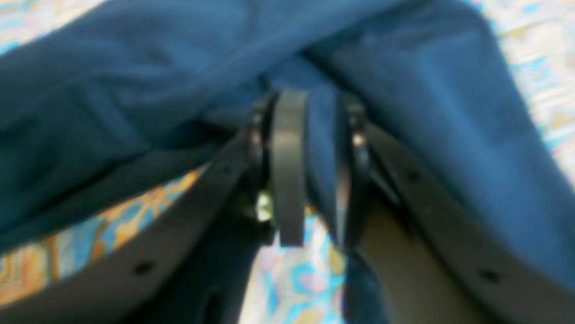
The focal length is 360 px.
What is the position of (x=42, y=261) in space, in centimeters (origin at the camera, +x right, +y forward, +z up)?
(-11.9, 18.9, -4.8)

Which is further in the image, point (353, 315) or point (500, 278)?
point (353, 315)

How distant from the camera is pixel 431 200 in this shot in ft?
0.237

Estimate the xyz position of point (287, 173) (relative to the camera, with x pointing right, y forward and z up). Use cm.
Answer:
(0.0, 9.5, -0.3)

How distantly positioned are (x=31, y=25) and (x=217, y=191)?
0.759 feet

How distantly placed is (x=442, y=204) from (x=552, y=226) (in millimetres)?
160

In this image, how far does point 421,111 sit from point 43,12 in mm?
243

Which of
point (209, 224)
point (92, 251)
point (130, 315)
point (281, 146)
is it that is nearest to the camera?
point (130, 315)

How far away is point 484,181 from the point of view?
0.606ft

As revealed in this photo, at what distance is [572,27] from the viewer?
25.5cm

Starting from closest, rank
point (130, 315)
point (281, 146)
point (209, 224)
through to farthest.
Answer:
point (130, 315) → point (209, 224) → point (281, 146)

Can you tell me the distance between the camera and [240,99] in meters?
0.197

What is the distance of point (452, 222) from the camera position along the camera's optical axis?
2.61 inches

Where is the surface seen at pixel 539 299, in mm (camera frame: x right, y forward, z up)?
(35, 49, -19)

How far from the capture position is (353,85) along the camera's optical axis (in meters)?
0.198

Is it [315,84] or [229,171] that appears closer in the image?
[229,171]

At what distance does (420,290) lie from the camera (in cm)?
6.6

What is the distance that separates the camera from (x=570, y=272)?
0.178 meters

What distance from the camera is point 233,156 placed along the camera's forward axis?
9.1 cm

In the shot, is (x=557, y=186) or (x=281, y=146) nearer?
(x=281, y=146)

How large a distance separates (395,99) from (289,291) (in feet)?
0.391
